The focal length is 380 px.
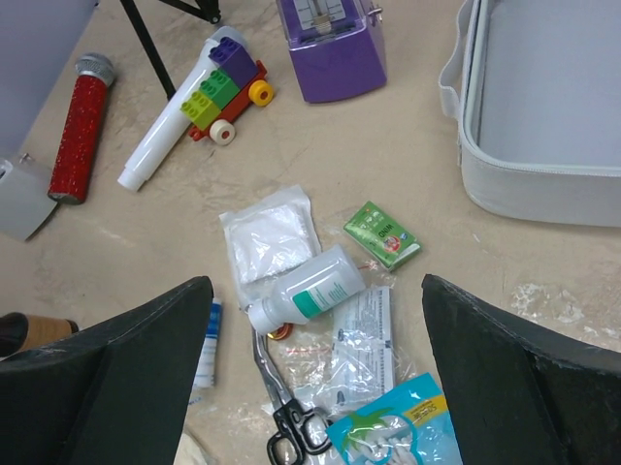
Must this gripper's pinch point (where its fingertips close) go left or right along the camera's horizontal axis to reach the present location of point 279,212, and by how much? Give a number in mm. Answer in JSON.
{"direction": "left", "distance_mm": 36}

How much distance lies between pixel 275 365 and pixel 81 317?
254 mm

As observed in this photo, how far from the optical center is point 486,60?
1.201ft

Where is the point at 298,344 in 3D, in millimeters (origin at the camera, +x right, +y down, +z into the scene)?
(-18, 94, 339)

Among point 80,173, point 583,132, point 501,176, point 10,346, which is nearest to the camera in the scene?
point 501,176

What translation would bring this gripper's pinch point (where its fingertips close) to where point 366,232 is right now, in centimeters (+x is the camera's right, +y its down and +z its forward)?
(4.4, -2.3, 18.7)

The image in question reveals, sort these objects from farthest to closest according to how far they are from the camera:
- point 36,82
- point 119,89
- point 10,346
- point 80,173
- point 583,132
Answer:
1. point 36,82
2. point 119,89
3. point 80,173
4. point 10,346
5. point 583,132

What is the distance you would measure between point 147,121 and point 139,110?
29 mm

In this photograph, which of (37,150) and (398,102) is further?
(37,150)

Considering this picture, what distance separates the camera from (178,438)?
0.375ft

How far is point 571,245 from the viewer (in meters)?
0.29

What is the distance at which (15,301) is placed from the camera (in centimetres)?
48.0

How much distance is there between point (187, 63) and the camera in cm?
52.6

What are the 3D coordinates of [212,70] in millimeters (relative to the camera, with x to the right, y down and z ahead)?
(-123, -198, 445)

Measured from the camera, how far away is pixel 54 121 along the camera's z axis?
0.59 meters

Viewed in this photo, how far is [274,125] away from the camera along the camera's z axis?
43.5 cm

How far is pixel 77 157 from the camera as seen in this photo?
492 mm

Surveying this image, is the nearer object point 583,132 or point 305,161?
point 583,132

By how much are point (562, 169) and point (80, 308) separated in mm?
492

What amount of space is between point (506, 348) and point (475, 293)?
0.788 feet

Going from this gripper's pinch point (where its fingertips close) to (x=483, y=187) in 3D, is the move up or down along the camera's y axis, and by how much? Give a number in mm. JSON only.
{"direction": "up", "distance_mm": 57}

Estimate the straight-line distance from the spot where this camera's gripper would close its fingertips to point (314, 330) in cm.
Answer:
19.9

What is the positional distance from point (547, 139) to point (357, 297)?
212 mm

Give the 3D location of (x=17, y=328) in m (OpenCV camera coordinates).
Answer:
(-0.297, 0.090, 0.373)

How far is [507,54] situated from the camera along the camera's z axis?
36.1 centimetres

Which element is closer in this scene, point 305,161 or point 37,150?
point 305,161

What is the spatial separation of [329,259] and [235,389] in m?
0.15
